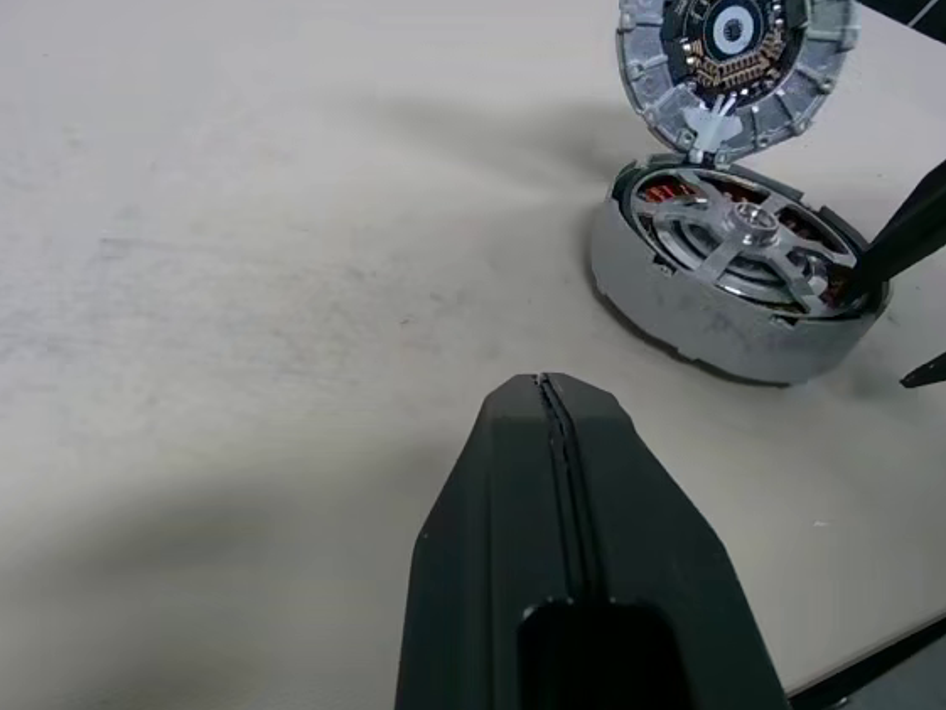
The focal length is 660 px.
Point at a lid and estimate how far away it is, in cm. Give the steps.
Position in the image: (737, 21)
Endpoints: (619, 49), (849, 49)
Size in the image = 849 − 619 = 230 px
True size ≈ 7.3 cm
Depth = focal length × true size / size in the image = 660 × 7.3 / 230 = 20.9 cm
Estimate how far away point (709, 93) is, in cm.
22.7
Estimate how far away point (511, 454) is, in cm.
7.3
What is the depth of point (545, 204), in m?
0.240
